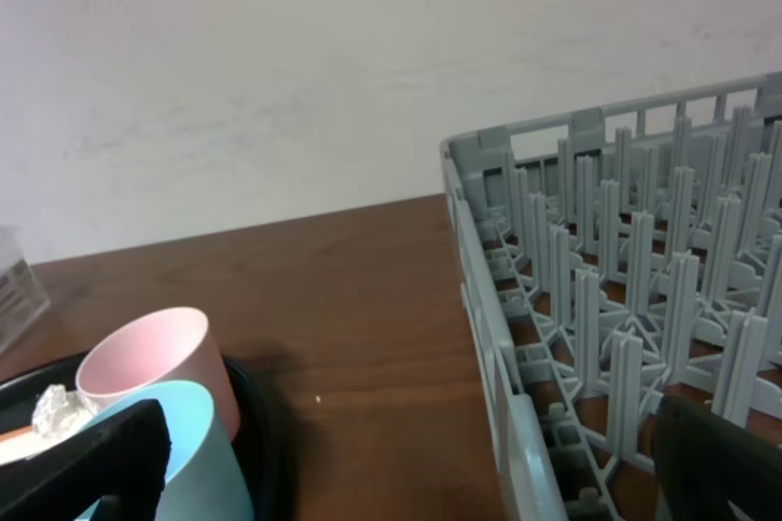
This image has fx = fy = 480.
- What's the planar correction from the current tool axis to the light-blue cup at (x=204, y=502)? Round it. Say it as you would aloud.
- nine centimetres to the left, then eleven centimetres down
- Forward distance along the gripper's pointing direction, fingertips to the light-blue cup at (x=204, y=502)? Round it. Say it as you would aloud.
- seven centimetres
